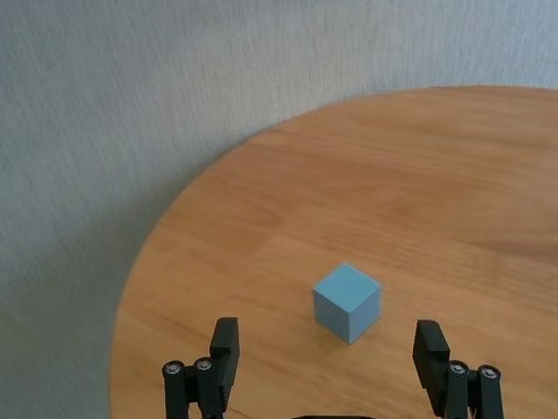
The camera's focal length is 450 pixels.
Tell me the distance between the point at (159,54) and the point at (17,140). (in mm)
About 142 mm
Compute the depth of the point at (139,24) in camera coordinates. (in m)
About 0.391 m
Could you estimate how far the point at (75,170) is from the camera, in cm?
About 42.1 cm
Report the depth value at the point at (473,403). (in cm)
About 13.3 cm
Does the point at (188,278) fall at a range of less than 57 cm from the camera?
Yes
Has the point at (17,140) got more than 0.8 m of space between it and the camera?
No
